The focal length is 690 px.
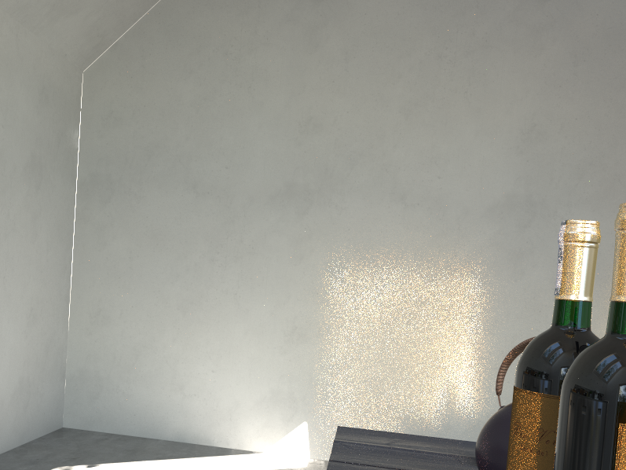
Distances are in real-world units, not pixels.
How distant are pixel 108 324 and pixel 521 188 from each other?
2690 mm

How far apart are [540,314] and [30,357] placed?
9.92 feet

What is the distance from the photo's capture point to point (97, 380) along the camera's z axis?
4353 millimetres

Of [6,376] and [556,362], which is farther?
[6,376]

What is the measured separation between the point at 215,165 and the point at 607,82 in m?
2.32

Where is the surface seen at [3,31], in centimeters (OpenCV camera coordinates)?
(-159, -105, 355)

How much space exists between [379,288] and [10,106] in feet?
7.67

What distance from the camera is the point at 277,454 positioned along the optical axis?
4212mm

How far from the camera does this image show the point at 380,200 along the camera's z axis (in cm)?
430

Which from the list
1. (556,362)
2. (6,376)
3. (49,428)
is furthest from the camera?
(49,428)

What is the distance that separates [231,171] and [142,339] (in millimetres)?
1226

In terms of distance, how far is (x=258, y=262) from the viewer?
4.33m

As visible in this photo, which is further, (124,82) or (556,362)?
(124,82)

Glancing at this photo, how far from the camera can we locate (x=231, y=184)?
438 cm

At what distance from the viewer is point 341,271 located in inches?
168

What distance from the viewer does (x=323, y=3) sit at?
4.43 m

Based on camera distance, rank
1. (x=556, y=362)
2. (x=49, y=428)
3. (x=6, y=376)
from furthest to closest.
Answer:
1. (x=49, y=428)
2. (x=6, y=376)
3. (x=556, y=362)

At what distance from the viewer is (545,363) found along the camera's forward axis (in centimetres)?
65

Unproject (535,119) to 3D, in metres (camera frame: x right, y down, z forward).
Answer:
(1.28, -0.66, 4.26)

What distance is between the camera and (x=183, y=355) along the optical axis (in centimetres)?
432

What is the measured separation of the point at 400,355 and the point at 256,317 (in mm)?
913

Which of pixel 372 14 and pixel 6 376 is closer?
pixel 6 376

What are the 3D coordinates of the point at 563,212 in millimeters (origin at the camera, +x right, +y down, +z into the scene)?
(1439, -115, 4204)
